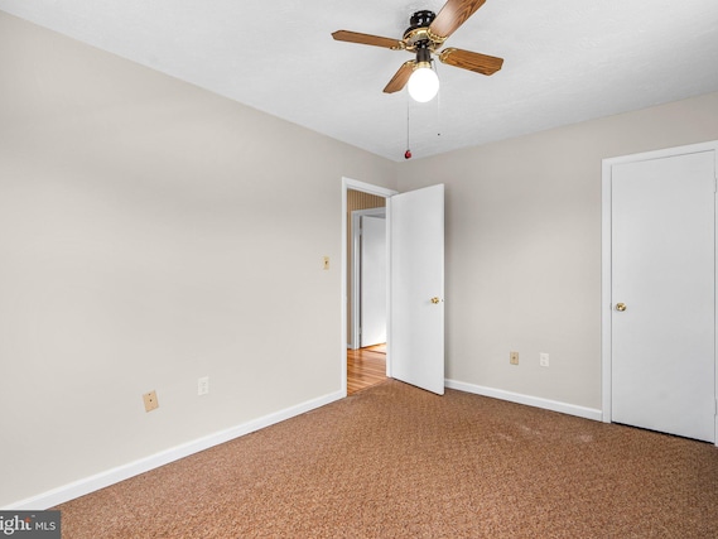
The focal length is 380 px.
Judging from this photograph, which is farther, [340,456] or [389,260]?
[389,260]

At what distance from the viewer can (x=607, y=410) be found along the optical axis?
2.92m

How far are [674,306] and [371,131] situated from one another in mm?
2752

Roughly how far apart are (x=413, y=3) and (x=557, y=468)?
2.68 meters

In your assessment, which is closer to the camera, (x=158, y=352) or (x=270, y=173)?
(x=158, y=352)

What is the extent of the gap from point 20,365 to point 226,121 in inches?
74.5

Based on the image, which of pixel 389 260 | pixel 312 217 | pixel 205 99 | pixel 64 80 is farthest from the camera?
pixel 389 260

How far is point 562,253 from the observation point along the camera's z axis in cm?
317

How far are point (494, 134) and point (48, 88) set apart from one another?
316cm

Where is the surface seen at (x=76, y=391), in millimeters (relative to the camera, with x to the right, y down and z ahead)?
(-1527, 664, 2123)

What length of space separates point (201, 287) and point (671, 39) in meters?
3.14

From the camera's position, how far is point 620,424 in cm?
287

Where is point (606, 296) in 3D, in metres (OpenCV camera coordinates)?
(1.99, 0.21, 2.93)

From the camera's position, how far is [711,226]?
250 cm

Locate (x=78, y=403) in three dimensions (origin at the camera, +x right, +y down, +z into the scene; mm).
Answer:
(-1517, 727, 2128)

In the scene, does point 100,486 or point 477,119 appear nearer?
point 100,486

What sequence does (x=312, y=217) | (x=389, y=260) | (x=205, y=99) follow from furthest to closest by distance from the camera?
(x=389, y=260) → (x=312, y=217) → (x=205, y=99)

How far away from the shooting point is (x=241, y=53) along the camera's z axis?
7.23ft

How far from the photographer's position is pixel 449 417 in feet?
10.2

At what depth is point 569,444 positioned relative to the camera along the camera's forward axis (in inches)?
101

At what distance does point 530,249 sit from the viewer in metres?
3.35

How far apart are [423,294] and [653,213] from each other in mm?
2021

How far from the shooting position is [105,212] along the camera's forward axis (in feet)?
7.33
